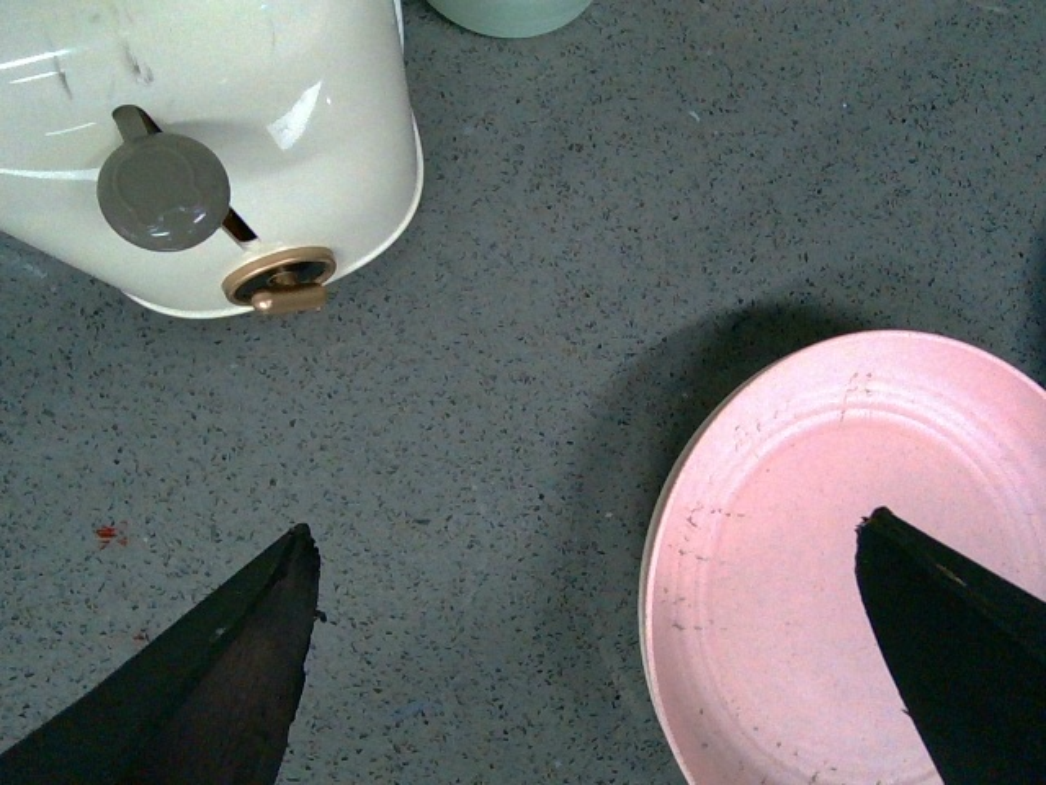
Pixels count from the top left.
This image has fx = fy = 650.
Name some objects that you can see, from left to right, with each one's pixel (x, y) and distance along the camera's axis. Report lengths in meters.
- white toaster: [187, 157]; 0.126 m
- pink plate: [764, 664]; 0.270 m

